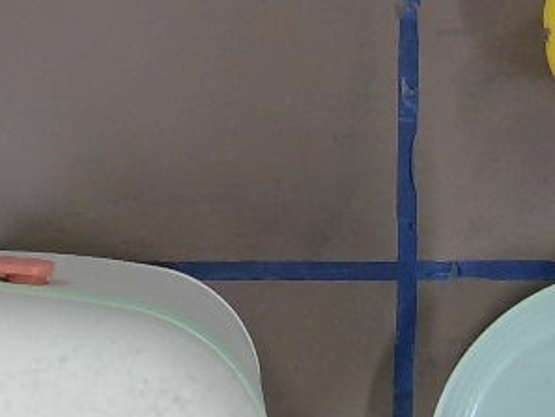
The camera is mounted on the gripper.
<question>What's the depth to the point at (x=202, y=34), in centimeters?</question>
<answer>Around 43.8 centimeters</answer>
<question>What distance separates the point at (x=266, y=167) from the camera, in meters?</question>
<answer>Around 0.442 meters</answer>
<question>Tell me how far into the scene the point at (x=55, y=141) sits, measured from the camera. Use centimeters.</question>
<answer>Around 43.9 centimeters</answer>
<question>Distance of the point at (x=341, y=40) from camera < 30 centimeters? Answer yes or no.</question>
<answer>No</answer>
